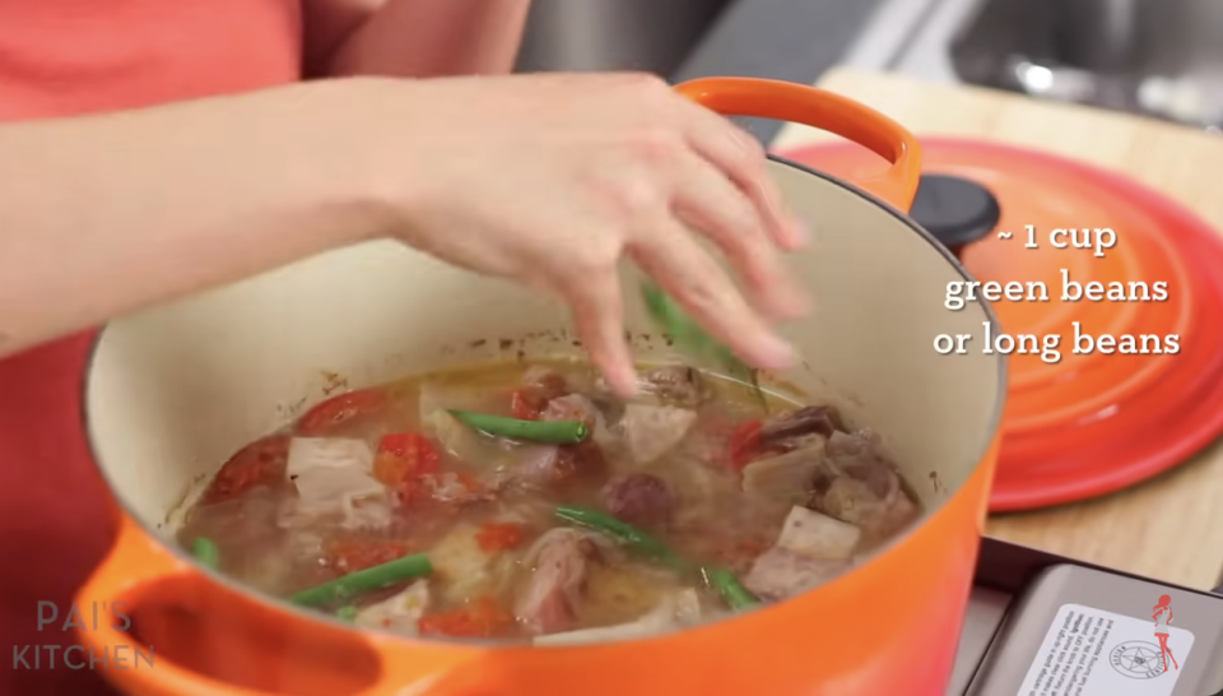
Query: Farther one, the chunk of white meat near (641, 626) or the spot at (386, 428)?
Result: The spot at (386, 428).
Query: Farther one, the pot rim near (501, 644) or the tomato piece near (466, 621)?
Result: The tomato piece.
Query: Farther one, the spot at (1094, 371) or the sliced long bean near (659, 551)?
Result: The spot at (1094, 371).
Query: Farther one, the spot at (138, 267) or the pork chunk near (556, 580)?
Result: The pork chunk near (556, 580).
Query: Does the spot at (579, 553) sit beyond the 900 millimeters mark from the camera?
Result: Nope.
